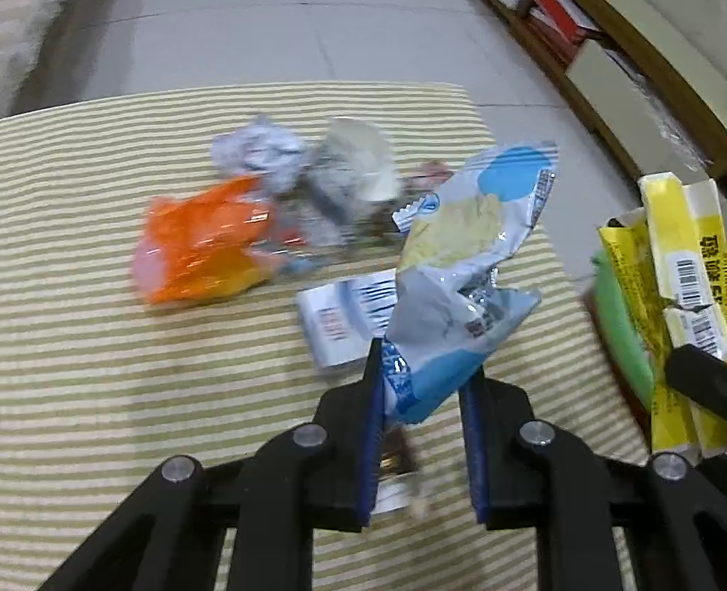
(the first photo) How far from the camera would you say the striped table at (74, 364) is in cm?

24.1 centimeters

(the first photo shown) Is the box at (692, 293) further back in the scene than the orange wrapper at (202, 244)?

no

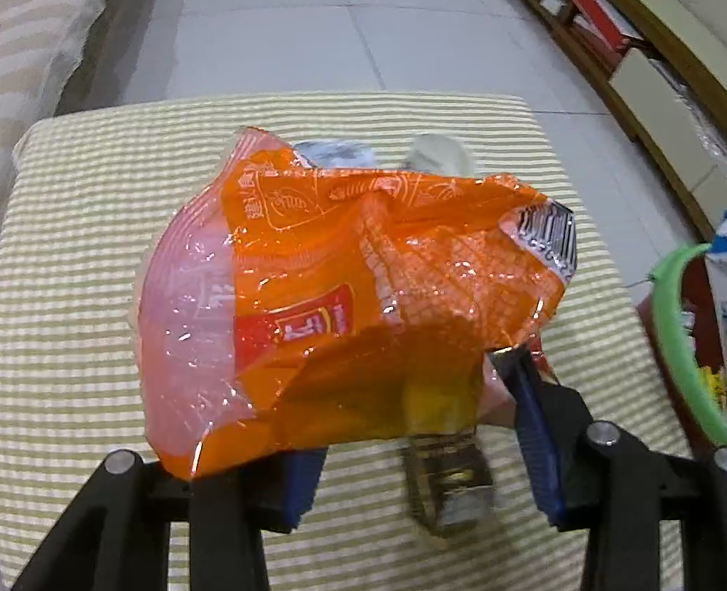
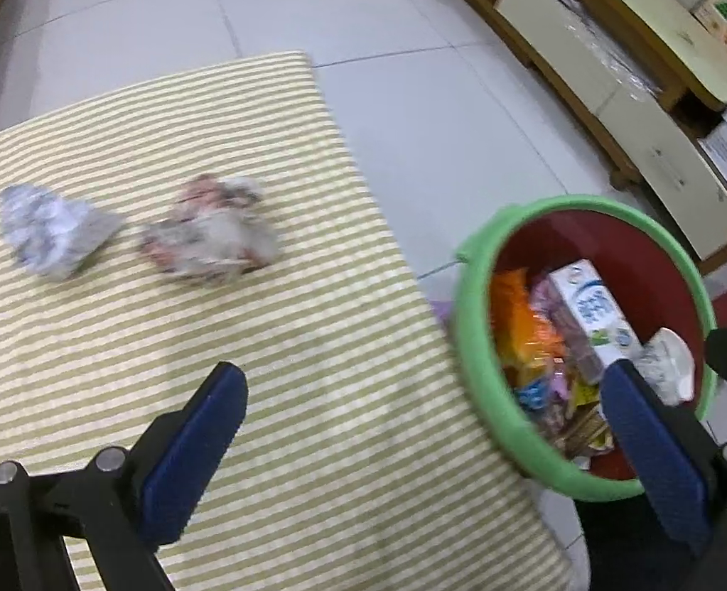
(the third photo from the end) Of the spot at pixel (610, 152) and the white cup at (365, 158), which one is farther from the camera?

the spot at pixel (610, 152)

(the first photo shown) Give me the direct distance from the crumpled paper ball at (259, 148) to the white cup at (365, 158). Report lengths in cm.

8.0 centimeters

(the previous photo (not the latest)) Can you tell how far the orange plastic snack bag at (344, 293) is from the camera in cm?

8.2 centimeters

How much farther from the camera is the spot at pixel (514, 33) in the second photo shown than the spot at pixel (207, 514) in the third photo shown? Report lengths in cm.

114.0 centimeters

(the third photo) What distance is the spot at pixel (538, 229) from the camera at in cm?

33.6 centimeters

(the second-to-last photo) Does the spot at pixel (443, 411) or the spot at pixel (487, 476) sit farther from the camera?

the spot at pixel (487, 476)

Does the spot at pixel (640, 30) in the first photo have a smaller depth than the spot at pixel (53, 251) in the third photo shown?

no

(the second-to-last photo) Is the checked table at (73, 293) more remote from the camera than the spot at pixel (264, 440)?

yes

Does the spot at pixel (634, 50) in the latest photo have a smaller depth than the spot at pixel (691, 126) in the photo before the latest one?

yes

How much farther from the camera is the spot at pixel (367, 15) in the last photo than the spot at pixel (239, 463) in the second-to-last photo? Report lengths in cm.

102.4 centimeters

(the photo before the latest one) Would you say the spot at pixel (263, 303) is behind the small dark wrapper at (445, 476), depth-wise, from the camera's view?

no

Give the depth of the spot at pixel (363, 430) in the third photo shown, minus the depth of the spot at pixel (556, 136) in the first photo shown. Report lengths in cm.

-91.7 centimeters

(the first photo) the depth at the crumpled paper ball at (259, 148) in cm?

29.0 centimeters

